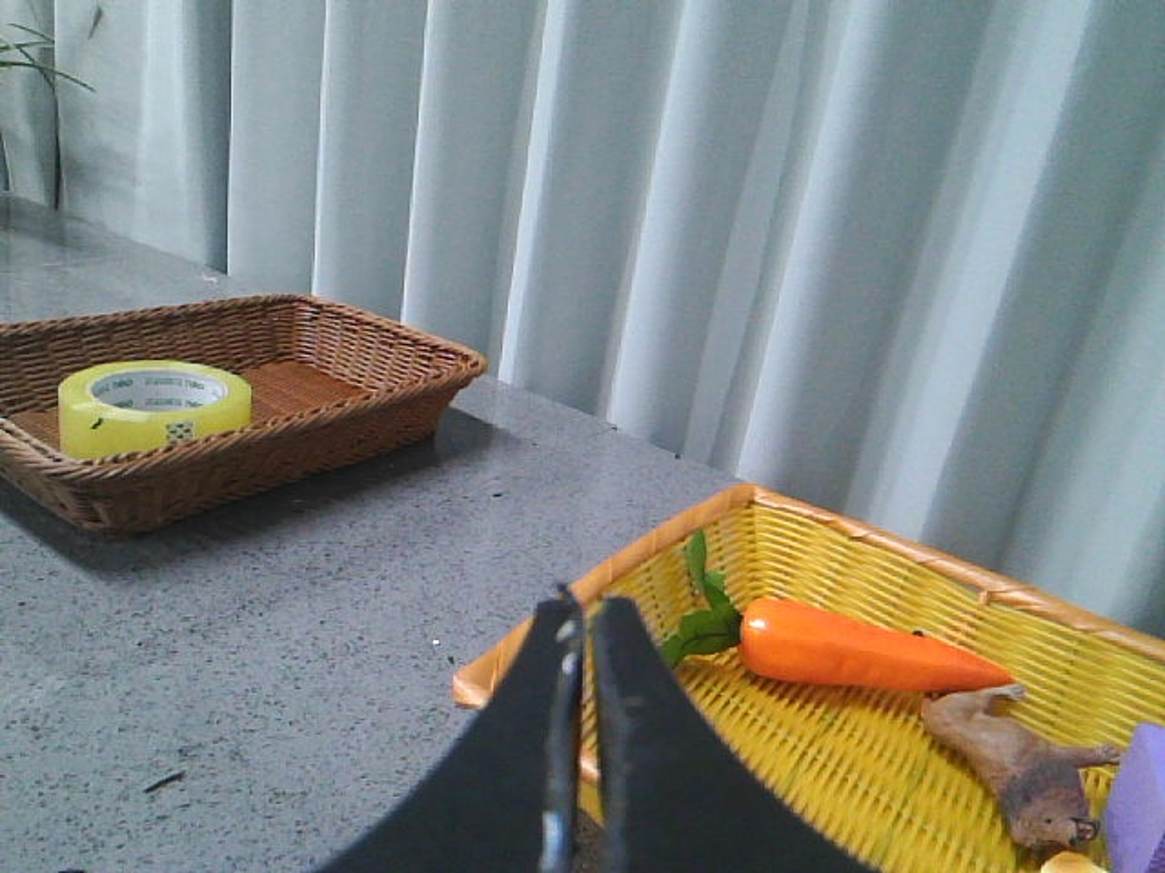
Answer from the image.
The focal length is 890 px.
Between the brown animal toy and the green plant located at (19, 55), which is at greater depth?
The green plant.
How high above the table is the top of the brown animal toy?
Roughly 38 mm.
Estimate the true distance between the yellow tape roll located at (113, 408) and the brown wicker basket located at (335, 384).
Roughly 242 mm.
